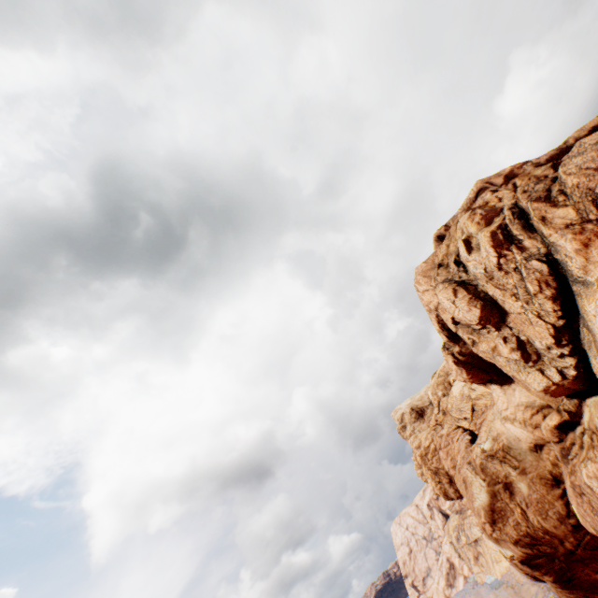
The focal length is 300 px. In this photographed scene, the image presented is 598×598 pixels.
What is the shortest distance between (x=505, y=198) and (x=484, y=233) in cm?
438

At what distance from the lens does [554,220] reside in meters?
15.2

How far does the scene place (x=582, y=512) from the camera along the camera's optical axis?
18.2m

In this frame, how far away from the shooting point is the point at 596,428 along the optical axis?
15352mm

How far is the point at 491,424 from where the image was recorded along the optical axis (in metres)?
23.7

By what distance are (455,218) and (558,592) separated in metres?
32.0

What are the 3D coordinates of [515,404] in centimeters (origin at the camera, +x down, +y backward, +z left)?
(779, -2216, -1603)

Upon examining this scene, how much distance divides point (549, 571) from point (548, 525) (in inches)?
176

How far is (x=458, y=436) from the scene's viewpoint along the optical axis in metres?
58.8

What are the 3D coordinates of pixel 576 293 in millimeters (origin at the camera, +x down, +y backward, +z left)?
(-246, -14305, -13254)

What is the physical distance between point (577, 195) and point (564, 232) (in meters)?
2.78

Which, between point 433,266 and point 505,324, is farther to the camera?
point 433,266

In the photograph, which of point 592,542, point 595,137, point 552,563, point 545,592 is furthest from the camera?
point 545,592

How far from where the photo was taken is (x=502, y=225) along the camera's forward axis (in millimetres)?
17750

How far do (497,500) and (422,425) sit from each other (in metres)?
53.4

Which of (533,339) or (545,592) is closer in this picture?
(533,339)

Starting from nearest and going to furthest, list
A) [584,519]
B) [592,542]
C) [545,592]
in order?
1. [584,519]
2. [592,542]
3. [545,592]

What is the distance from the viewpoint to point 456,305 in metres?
18.6

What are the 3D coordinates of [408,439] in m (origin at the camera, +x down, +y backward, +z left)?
(35.89, -76.31, -28.02)

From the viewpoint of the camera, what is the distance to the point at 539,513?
2192cm

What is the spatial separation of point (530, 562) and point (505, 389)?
44.4 feet

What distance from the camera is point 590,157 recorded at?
16375 millimetres

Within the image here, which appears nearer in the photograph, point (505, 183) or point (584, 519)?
point (584, 519)
